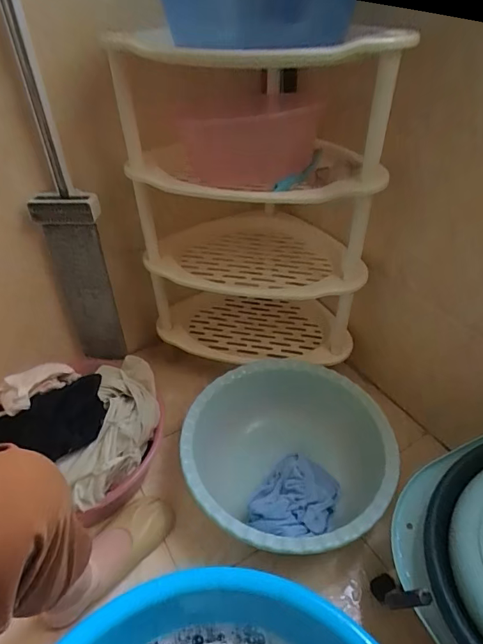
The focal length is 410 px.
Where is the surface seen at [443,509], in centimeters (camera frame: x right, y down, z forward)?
(27.9, 25.9, 56.0)

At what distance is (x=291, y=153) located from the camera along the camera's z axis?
77.3 centimetres

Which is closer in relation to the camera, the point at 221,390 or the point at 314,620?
the point at 314,620

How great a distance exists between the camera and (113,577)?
637 millimetres

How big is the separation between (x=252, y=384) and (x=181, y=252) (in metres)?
0.351

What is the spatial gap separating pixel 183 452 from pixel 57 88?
749mm

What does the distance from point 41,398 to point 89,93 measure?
54.9cm

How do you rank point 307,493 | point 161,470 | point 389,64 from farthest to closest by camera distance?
point 161,470 > point 307,493 > point 389,64

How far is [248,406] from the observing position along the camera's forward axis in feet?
2.611

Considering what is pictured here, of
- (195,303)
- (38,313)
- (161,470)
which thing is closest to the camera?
(161,470)

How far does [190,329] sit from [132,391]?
1.070 feet

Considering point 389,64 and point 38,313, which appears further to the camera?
point 38,313

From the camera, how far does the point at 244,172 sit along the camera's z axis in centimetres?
83.4

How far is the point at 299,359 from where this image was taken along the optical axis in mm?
918

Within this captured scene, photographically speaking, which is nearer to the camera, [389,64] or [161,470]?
[389,64]

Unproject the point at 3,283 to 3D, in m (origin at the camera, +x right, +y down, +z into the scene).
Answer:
(-0.506, -0.081, 0.861)

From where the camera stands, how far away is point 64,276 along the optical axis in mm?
836

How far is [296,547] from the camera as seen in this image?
1.920 feet

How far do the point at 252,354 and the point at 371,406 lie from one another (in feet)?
1.003

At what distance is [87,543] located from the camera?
49.5 cm

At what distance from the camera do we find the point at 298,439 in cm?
77.9

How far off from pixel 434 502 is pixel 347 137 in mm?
739

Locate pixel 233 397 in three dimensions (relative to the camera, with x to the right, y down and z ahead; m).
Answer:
(-0.016, 0.149, 0.804)
